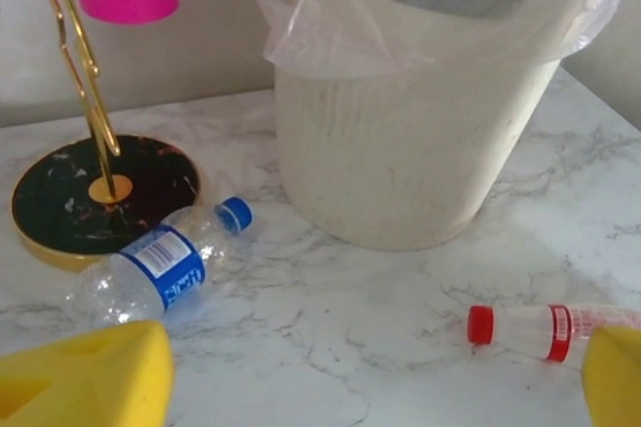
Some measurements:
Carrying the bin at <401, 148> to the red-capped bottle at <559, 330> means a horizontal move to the right in the frame.
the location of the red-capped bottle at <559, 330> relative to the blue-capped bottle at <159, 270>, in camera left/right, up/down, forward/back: 299 mm to the right, 52 mm down and 31 mm forward
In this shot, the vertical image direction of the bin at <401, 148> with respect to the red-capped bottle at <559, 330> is up.
